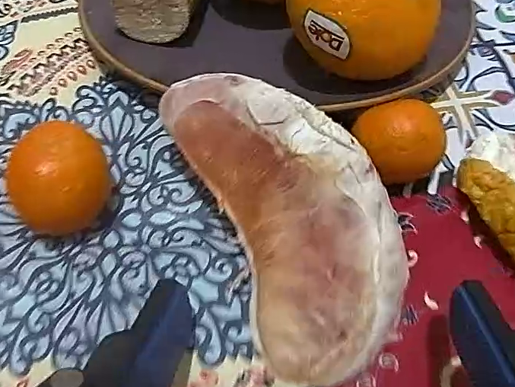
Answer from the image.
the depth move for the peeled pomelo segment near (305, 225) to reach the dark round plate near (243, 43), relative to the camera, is farther
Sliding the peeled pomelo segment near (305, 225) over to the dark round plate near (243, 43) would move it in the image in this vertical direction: up.
